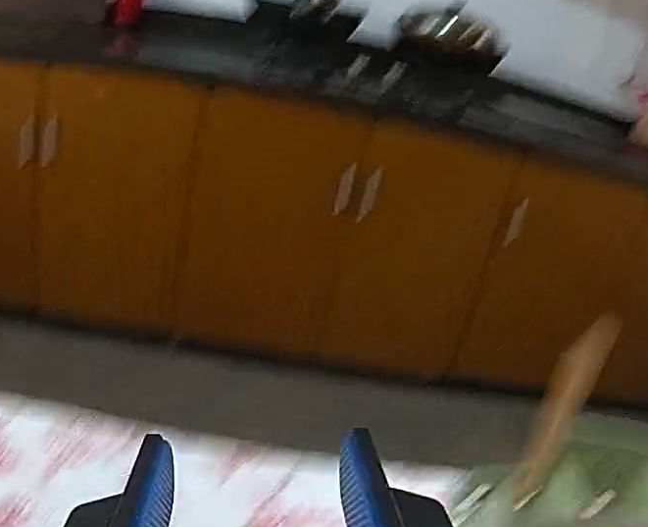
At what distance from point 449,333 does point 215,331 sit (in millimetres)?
609

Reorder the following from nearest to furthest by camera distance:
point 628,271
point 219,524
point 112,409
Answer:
point 219,524
point 112,409
point 628,271

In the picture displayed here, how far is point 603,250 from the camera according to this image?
1481mm

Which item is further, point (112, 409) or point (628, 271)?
point (628, 271)

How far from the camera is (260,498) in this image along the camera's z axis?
378 mm

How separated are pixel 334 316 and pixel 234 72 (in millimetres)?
643

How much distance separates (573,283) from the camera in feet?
4.969

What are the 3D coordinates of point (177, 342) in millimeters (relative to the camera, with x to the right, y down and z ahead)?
(-387, 210, 1567)

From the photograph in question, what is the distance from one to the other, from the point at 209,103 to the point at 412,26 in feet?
1.882

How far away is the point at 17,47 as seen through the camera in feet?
3.908

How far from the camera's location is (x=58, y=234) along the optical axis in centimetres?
137.0

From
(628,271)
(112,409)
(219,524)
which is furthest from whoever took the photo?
(628,271)

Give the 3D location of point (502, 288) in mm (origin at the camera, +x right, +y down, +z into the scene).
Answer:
(460, 59, 1512)

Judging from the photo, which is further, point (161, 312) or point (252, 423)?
point (161, 312)

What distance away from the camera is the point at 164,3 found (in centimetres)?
166.0

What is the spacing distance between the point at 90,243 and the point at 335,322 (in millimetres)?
639

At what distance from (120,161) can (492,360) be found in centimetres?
109.2

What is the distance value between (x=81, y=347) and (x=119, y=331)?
5.14 inches

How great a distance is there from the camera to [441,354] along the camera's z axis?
62.53 inches

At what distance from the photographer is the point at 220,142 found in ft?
4.294

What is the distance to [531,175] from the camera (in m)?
1.388

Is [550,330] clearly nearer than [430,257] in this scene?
No

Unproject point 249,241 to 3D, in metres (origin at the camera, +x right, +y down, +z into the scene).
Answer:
(-0.174, -0.051, 1.416)
